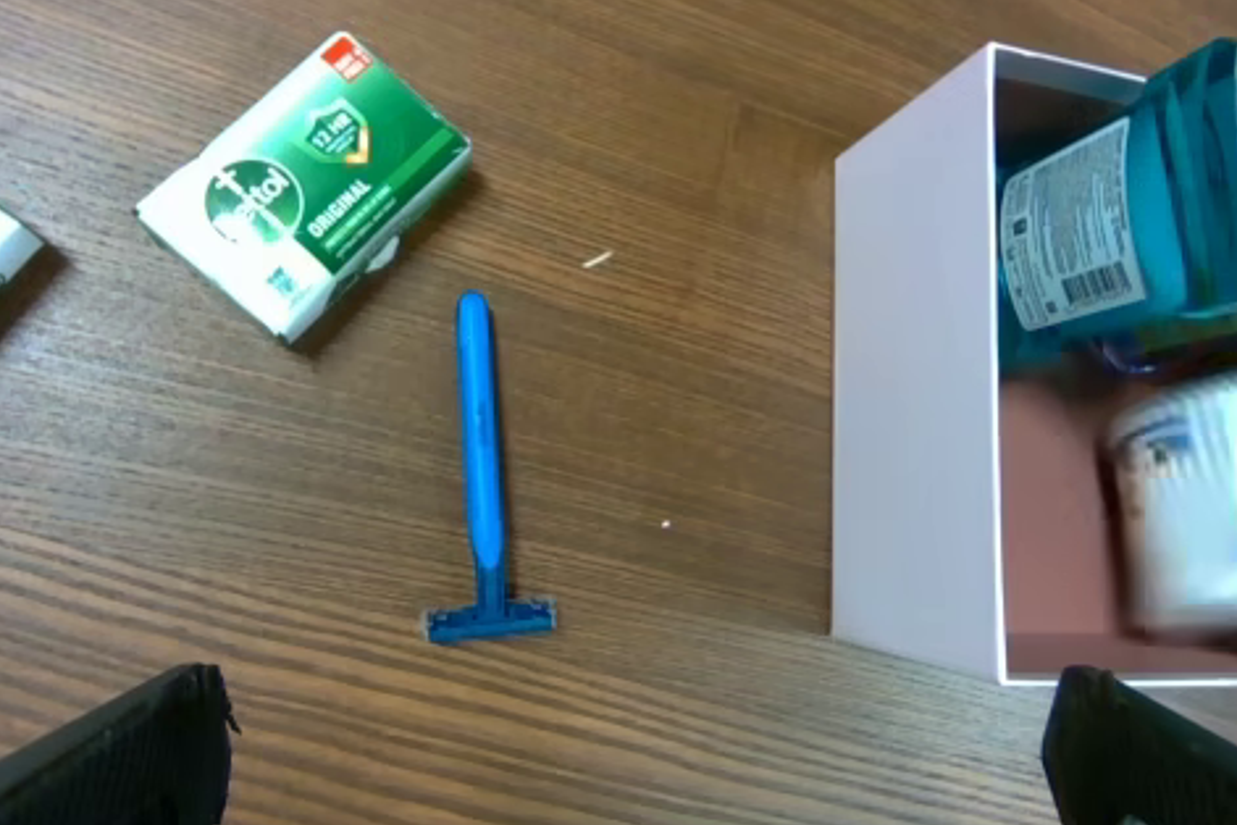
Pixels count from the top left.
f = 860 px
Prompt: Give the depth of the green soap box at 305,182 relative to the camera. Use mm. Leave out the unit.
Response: 256

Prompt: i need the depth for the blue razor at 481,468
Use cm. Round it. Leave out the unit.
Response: 27

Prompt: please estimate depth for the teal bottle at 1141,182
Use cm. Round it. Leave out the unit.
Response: 26

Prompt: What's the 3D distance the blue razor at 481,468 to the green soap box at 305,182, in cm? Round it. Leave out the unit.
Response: 10

